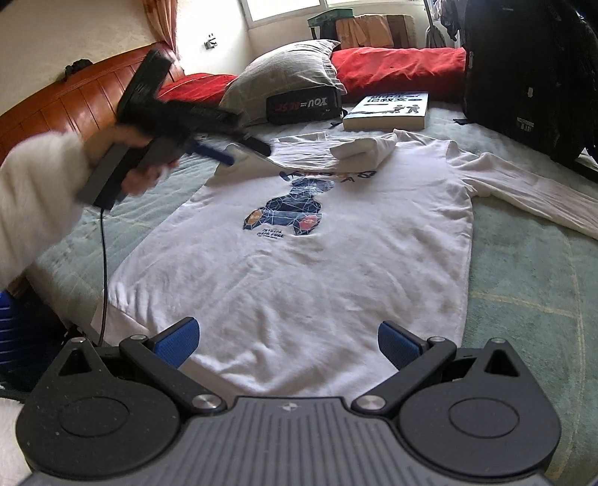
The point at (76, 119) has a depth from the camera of 0.958 m.
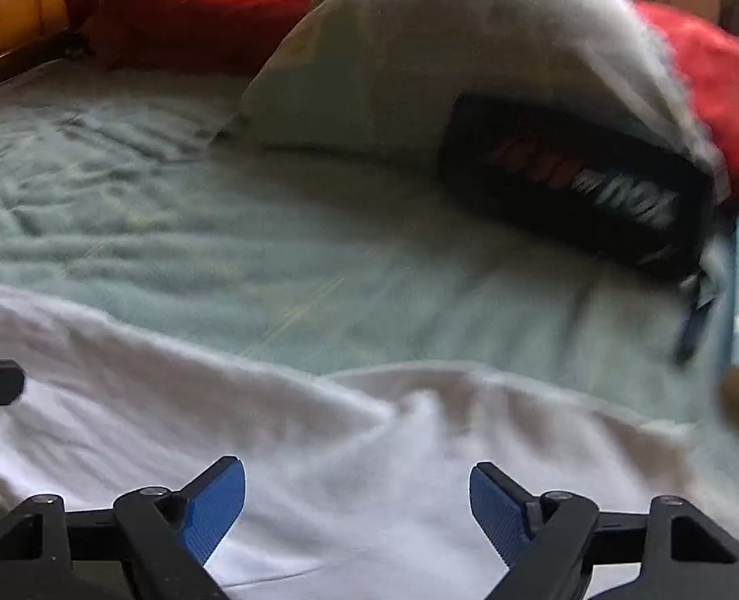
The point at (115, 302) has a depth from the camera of 0.280 m.
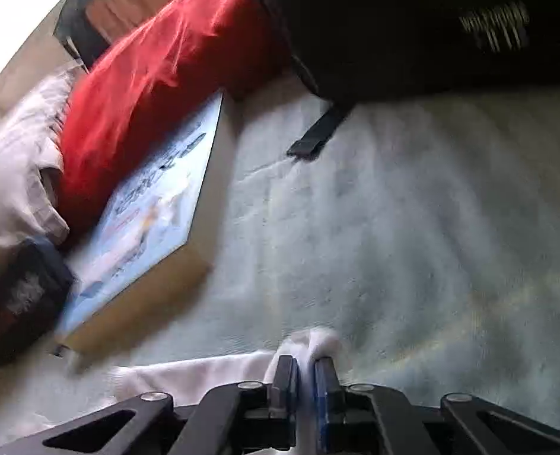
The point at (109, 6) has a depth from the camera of 1.401 m.
